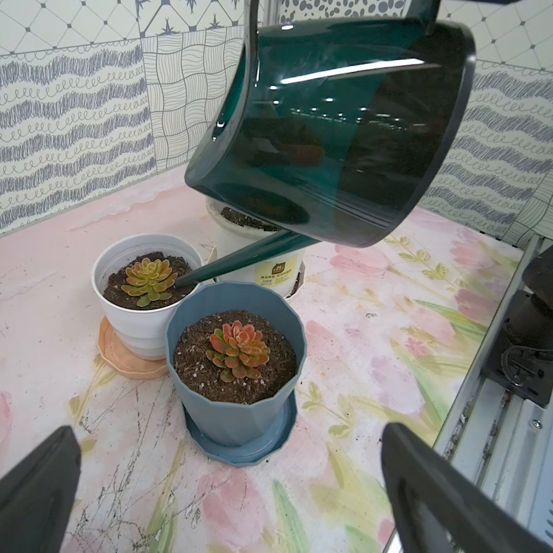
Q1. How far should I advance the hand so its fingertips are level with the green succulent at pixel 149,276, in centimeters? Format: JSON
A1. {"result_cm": 26.3}

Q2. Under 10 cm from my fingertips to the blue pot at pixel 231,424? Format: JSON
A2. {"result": false}

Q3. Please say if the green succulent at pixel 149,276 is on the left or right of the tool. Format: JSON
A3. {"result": "left"}

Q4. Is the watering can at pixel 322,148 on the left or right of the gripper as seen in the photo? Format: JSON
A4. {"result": "right"}

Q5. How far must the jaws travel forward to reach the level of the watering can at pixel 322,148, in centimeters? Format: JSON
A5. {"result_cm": 15.4}

